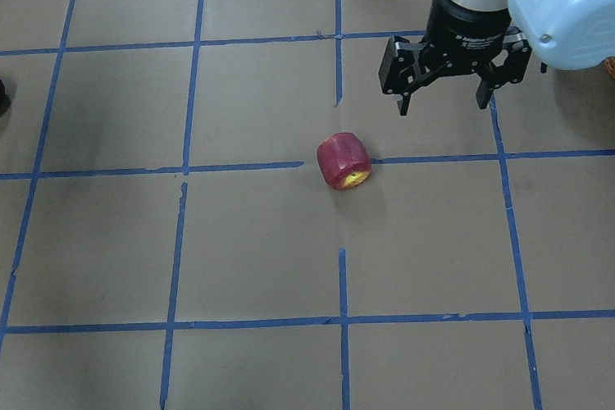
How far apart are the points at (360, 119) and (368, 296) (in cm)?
28.1
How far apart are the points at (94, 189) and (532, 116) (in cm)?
69.2
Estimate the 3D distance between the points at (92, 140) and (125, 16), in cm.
24.9
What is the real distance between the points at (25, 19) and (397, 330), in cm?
85.2
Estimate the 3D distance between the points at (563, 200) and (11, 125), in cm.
88.3
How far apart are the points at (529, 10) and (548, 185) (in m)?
0.55
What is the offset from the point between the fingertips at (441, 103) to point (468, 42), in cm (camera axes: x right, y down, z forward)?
-0.3, -3.9, -13.7
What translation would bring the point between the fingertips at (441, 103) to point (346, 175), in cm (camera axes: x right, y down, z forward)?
-10.3, 8.4, 16.9
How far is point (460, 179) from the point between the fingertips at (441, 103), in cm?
23.8
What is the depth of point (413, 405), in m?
0.74
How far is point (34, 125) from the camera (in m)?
0.94
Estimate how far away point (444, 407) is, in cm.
73.4
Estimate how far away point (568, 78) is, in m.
0.92
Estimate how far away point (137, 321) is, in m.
0.80
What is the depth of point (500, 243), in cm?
82.0
